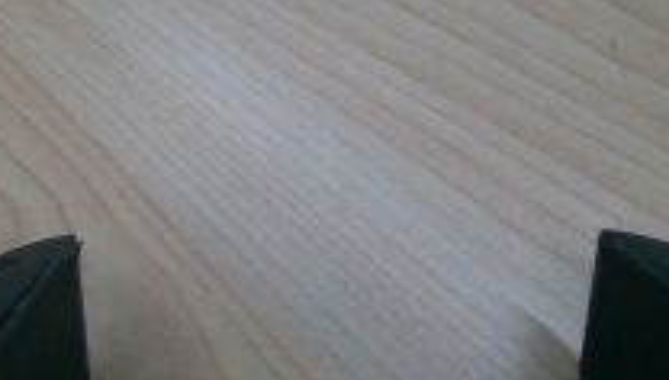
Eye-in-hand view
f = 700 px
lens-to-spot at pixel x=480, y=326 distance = 10.9 cm
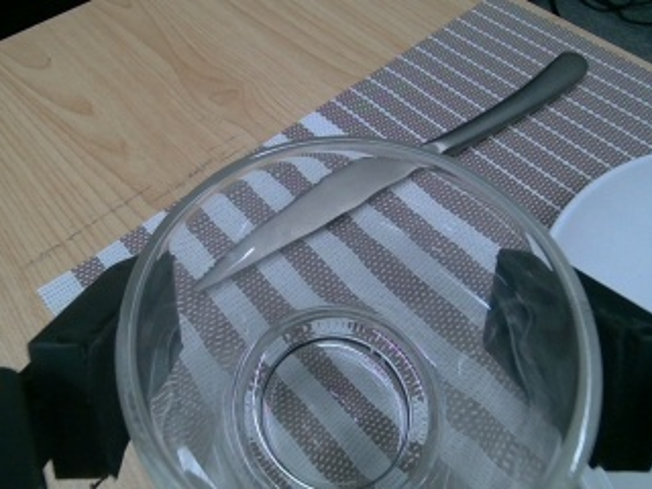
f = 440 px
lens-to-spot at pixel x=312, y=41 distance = 25.1 cm
